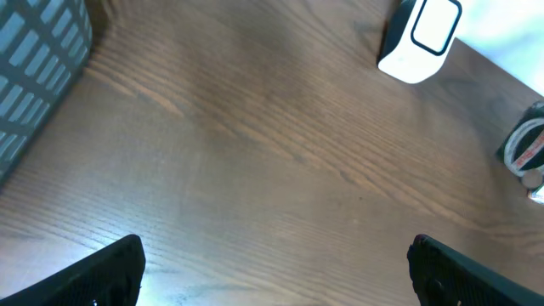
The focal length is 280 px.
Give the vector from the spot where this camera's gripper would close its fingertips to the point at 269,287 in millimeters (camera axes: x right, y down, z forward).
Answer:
(-5, 149, 280)

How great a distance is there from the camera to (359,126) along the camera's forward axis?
446 millimetres

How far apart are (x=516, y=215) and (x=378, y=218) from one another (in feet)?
1.122

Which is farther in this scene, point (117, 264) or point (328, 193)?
point (328, 193)

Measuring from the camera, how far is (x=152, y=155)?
0.341 m

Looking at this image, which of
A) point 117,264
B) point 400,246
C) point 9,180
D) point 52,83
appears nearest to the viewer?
point 117,264

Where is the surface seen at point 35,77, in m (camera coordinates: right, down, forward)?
(-0.189, -0.060, 0.216)

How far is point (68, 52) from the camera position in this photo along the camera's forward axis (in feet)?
0.810

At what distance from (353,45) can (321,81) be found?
9.1 centimetres

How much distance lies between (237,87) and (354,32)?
227mm

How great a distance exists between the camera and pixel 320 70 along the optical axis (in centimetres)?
43.0

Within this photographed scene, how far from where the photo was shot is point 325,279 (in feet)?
1.321

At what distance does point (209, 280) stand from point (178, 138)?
0.186 meters

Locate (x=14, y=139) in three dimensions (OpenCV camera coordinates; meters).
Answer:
(-0.229, -0.012, 0.240)

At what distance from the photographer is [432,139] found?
0.495 m

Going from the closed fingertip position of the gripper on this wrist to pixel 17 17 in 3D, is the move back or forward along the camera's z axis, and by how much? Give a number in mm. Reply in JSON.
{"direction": "forward", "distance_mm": 73}

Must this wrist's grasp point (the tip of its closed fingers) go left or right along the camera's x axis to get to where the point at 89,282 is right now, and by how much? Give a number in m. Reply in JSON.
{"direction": "left", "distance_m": 0.045}

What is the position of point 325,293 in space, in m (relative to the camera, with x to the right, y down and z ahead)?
(0.074, 0.204, 0.401)

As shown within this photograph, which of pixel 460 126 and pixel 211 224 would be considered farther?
pixel 460 126

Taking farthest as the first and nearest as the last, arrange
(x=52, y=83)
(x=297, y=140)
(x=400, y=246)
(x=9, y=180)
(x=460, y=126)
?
1. (x=460, y=126)
2. (x=400, y=246)
3. (x=297, y=140)
4. (x=9, y=180)
5. (x=52, y=83)

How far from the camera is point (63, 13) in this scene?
0.210 m

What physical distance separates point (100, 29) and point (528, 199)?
817 millimetres

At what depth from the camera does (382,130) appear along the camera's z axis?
1.510ft

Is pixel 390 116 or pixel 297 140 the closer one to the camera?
pixel 297 140

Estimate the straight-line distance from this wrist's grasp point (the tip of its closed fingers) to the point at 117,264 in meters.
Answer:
0.047

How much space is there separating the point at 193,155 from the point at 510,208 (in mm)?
620

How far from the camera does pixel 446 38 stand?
0.424 meters
